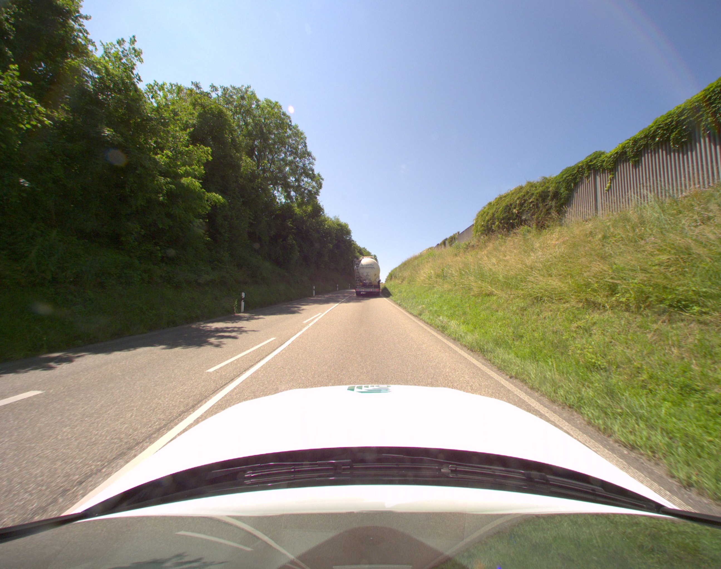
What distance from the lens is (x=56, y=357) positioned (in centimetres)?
552

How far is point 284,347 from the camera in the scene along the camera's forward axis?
6.53 meters

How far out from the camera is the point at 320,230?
34554 millimetres

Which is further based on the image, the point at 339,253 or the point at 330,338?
the point at 339,253

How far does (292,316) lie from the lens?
12.3 metres

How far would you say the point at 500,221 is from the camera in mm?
18758

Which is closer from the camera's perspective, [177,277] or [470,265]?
[177,277]

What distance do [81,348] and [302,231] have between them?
28.6 metres

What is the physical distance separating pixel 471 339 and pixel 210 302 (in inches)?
468

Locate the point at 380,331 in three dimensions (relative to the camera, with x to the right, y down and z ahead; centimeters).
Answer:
(47, 153, 851)

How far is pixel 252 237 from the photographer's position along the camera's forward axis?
29.2 m

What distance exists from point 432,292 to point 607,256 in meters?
11.5

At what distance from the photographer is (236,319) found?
37.8ft

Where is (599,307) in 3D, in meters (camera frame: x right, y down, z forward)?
(5.18, 0.53, 5.99)

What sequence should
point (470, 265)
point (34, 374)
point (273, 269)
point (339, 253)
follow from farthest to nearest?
1. point (339, 253)
2. point (273, 269)
3. point (470, 265)
4. point (34, 374)

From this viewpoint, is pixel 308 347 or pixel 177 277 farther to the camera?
pixel 177 277

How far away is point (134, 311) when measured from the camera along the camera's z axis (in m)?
9.18

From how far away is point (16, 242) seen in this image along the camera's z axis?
7.94 metres

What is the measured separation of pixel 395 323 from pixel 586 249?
629 cm

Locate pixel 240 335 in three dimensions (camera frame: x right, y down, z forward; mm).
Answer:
(-3658, 1528, 7914)

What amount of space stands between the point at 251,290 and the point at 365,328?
455 inches

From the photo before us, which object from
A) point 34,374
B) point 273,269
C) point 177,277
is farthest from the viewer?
point 273,269

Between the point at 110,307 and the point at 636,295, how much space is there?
45.1ft
